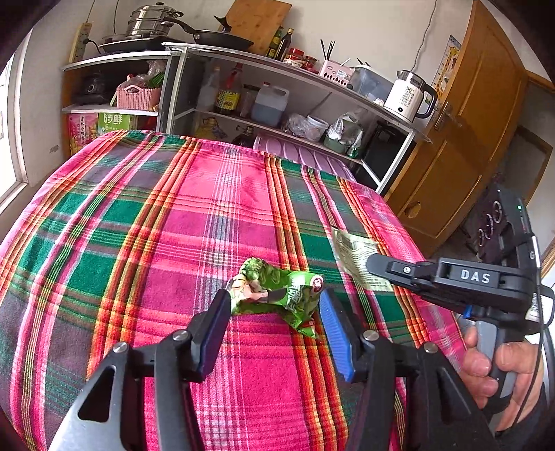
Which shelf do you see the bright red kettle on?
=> The kettle is white, on the top shelf
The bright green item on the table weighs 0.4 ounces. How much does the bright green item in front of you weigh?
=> 0.4 ounces
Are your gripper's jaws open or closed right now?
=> My gripper's jaws are open.
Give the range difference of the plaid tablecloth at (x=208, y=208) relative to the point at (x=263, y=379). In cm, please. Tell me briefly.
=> 9.9 centimeters more distance.
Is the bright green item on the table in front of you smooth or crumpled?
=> It is crumpled
